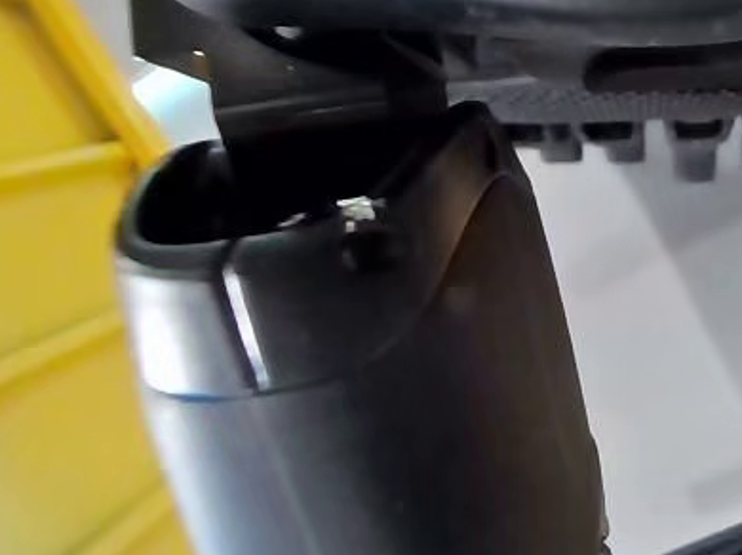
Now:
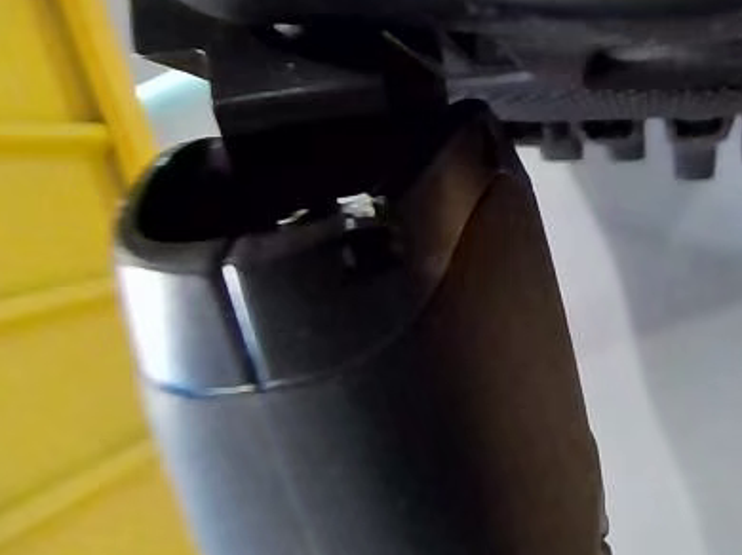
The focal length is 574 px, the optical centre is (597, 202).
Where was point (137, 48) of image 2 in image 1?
on the gripper
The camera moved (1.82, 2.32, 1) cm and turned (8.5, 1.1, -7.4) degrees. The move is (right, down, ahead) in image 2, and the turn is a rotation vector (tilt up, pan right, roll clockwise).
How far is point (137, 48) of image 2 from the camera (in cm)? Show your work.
Same point in image 1: it moves with the camera, so can't triangulate
Estimated depth ≈ 7.2 cm
